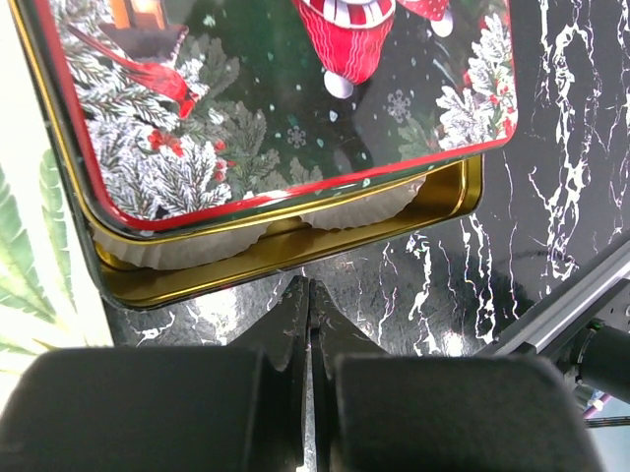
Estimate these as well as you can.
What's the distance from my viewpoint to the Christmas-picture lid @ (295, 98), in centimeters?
Approx. 11.0 cm
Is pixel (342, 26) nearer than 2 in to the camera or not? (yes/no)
No
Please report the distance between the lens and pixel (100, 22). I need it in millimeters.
Approx. 84 mm
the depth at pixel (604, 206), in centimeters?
Approx. 36.8 cm
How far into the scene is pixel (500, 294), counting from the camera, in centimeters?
Approx. 30.7 cm
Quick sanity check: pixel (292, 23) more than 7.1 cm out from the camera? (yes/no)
Yes
